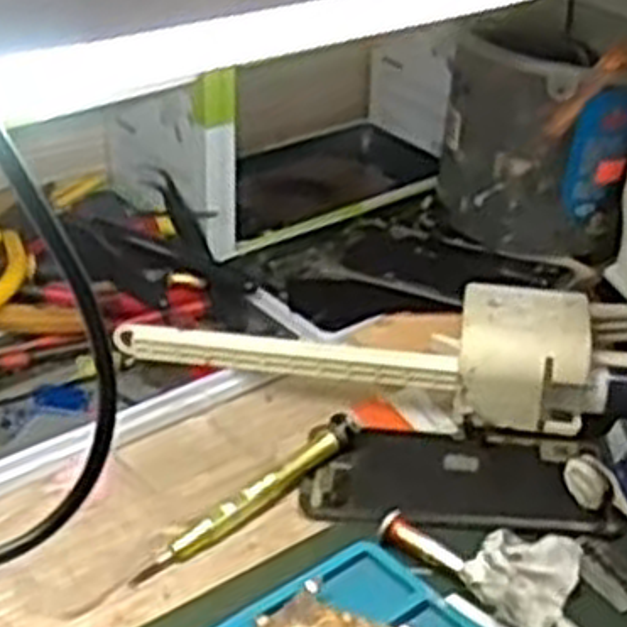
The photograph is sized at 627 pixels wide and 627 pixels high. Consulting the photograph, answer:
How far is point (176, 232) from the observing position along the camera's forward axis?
67.0 cm

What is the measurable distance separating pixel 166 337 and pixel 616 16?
341mm

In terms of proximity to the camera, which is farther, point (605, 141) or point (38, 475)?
point (605, 141)

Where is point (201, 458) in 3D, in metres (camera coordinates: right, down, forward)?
(-0.050, 0.066, 0.555)

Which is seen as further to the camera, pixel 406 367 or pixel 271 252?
pixel 271 252

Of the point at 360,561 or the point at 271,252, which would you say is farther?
the point at 271,252

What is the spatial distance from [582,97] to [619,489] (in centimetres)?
21.9

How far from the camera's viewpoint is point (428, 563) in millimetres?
486

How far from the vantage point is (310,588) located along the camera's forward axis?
46.7 cm

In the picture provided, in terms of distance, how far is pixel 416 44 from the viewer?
2.588 feet

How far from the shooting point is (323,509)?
52.2 cm

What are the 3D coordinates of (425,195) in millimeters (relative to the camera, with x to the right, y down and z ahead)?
(66, -70, 724)

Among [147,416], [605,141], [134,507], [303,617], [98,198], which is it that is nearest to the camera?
[303,617]

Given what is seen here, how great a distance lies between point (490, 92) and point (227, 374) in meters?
0.21

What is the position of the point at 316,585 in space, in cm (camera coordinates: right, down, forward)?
(0.1, 10.5, 46.9)

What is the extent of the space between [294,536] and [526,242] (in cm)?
26.2

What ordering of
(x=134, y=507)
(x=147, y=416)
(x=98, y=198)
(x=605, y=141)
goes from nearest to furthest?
(x=134, y=507), (x=147, y=416), (x=605, y=141), (x=98, y=198)

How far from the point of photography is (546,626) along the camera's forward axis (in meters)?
0.46

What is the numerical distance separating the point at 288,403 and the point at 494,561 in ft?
0.49

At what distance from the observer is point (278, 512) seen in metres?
0.52

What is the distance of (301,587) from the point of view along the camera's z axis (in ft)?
1.53

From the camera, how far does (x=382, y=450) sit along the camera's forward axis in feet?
1.82

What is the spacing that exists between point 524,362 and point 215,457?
0.15 metres
